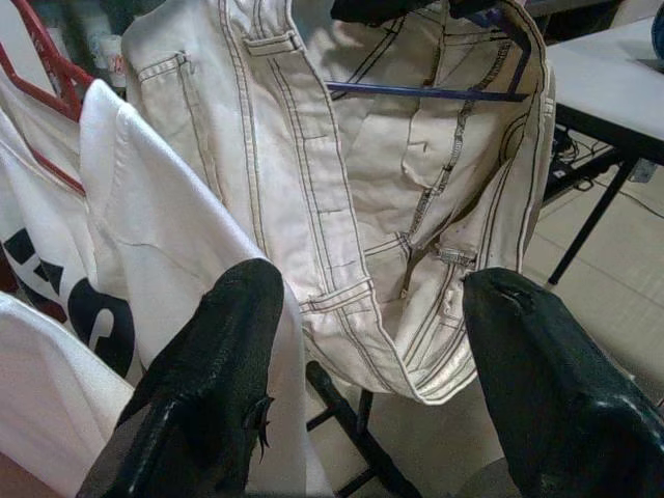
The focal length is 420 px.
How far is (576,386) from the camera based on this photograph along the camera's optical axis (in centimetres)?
6.1

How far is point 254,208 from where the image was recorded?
0.895 feet

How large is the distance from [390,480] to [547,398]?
2.874 feet

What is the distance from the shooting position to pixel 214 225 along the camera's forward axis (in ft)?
0.579

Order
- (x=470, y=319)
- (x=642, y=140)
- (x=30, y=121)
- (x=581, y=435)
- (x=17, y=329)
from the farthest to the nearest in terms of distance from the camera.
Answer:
(x=642, y=140) → (x=30, y=121) → (x=17, y=329) → (x=470, y=319) → (x=581, y=435)

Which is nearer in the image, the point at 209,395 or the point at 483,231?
the point at 209,395

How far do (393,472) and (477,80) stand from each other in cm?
77.2

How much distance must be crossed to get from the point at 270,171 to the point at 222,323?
0.207 metres

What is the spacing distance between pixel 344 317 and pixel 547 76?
0.208m

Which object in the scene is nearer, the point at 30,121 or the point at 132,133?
the point at 132,133

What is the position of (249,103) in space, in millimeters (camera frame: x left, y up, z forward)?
(52, 92, 261)

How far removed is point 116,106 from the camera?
0.183 m

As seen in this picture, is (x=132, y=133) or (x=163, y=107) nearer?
(x=132, y=133)

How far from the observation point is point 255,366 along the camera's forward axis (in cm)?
7.9

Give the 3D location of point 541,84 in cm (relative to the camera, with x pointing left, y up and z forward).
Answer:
(-13.8, 11.0, 27.6)

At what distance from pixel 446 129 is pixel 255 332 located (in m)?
0.290

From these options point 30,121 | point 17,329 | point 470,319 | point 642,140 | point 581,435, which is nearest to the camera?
point 581,435

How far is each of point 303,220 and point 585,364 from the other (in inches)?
8.77

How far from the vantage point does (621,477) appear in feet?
0.192

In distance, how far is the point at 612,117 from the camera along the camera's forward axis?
37.6 cm

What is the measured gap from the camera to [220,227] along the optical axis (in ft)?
0.569

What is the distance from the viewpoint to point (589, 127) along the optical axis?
389mm

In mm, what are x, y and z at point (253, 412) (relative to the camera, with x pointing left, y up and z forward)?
(15, -30, 77)
